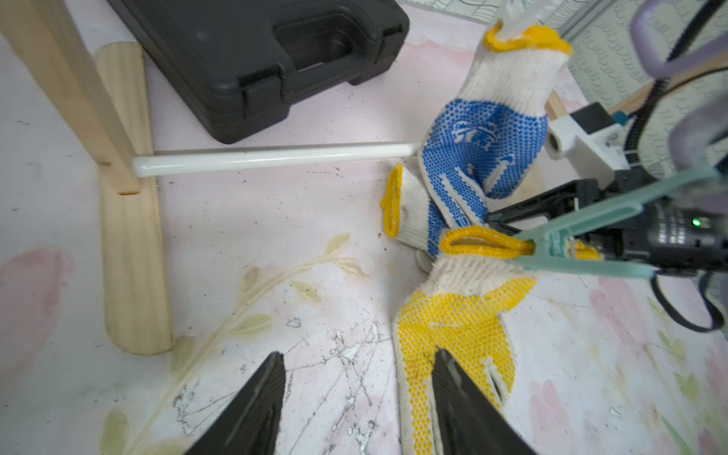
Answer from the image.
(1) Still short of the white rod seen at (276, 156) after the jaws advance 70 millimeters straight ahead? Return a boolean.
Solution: true
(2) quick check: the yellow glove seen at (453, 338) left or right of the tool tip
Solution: Measured against the claw, the yellow glove seen at (453, 338) lies right.
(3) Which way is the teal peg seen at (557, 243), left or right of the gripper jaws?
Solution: From the hand's current position, the teal peg seen at (557, 243) is to the right.
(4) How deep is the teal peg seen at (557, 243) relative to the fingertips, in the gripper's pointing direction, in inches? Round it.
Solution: Only counting the approach direction, the teal peg seen at (557, 243) is forward of the fingertip plane by 2 inches.
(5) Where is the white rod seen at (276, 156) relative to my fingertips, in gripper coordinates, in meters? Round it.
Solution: The hand-frame displacement from the fingertips to the white rod seen at (276, 156) is 0.07 meters left, 0.04 meters up and 0.14 meters forward.
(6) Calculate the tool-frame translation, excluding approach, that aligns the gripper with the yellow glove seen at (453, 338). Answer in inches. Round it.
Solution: The alignment correction needed for the yellow glove seen at (453, 338) in the end effector's frame is 3 inches right and 4 inches down.
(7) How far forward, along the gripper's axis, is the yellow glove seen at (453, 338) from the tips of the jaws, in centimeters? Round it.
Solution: Ignoring sideways offset, the yellow glove seen at (453, 338) is ahead of the fingertips along the approach axis by 9 centimeters.
